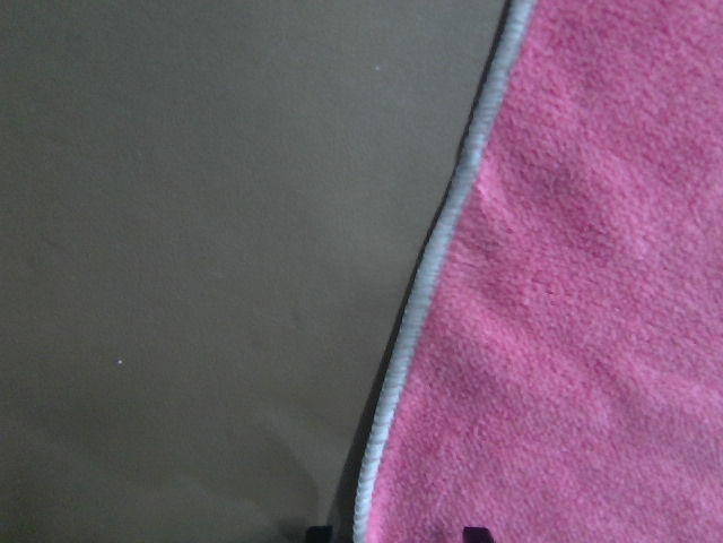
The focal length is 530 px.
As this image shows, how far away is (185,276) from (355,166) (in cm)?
5.7

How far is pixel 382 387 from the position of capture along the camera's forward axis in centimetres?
15.8

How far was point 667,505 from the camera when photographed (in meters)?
0.168

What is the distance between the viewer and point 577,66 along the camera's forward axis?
145mm

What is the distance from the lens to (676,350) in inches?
6.27

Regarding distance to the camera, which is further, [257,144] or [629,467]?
[629,467]

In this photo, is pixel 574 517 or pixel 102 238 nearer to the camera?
pixel 102 238

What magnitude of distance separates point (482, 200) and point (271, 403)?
0.085 m

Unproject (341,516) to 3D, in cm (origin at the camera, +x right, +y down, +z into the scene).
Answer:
(-0.6, 7.5, 16.3)

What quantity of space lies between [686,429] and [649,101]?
0.330ft

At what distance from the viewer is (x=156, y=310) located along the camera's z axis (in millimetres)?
149

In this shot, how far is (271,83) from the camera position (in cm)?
14.3

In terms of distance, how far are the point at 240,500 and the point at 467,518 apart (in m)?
0.071

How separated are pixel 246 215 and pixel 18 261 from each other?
6.4 cm

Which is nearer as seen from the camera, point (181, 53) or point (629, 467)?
point (181, 53)

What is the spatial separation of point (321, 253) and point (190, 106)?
5.3 centimetres

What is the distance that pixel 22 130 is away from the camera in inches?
5.49

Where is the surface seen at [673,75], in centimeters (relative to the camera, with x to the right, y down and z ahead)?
(8.8, -5.6, 14.7)

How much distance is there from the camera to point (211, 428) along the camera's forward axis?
0.156 m

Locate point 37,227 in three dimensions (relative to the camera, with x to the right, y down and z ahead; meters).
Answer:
(-0.089, -0.013, 0.143)

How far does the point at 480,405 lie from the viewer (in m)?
0.158
